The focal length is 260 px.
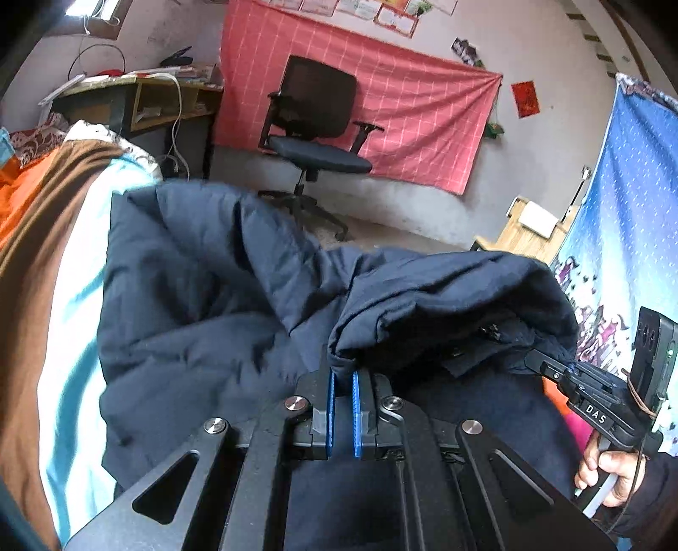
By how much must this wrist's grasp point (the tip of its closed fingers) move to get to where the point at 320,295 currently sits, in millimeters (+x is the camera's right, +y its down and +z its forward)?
(-13, -28, 38)

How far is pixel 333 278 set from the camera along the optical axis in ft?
0.57

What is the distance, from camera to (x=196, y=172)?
1356 millimetres

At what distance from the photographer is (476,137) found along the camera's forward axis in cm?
148.9

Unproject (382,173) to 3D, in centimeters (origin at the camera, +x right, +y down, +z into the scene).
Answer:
(27.7, -74.9, 160.6)

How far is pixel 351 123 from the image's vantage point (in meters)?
1.30

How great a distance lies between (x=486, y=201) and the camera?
184.6 centimetres

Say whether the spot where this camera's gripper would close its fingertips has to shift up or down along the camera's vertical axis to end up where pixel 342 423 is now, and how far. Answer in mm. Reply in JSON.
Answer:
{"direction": "down", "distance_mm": 38}

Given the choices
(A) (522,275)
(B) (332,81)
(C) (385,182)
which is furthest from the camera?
(C) (385,182)

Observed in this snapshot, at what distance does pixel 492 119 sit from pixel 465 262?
83.16 inches

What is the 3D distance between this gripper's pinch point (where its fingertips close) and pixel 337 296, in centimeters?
4.9

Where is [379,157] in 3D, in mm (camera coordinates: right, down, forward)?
(254, -836, 1534)

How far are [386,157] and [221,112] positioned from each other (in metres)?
1.08

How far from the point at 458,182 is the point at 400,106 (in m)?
0.73

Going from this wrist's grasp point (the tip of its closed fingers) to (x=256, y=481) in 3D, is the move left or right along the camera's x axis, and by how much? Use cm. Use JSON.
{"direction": "left", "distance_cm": 1.9}

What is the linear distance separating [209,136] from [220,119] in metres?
0.14

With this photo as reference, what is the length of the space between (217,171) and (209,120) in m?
0.37

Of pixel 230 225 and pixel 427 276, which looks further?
pixel 230 225

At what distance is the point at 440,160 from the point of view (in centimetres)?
161.1

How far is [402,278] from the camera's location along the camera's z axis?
12.2 centimetres

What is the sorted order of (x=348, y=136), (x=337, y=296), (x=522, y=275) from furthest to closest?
(x=348, y=136), (x=337, y=296), (x=522, y=275)

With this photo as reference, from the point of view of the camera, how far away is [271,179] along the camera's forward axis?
1.52m

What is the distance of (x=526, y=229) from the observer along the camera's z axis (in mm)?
1100

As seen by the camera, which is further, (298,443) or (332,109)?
(332,109)

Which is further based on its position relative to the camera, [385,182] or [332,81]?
[385,182]

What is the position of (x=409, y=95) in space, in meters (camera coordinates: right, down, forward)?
(0.436, -1.213, 1.282)

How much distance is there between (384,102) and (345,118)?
32.3 centimetres
